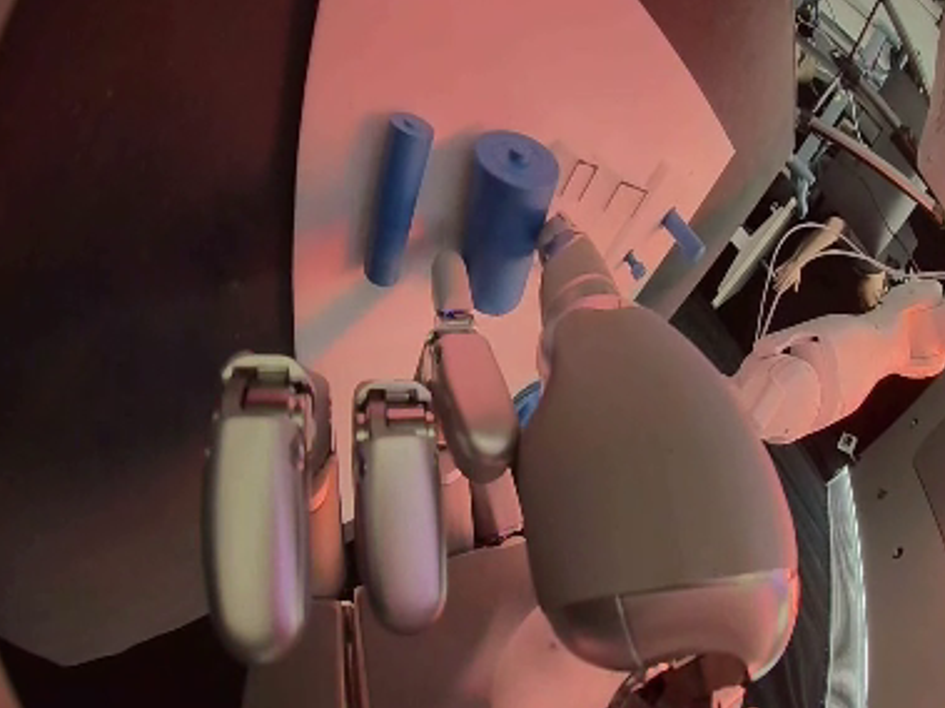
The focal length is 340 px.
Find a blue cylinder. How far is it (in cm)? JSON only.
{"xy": [514, 175], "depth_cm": 11.1}
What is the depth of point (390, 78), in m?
0.084
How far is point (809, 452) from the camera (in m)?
2.338
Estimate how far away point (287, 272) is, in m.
0.105
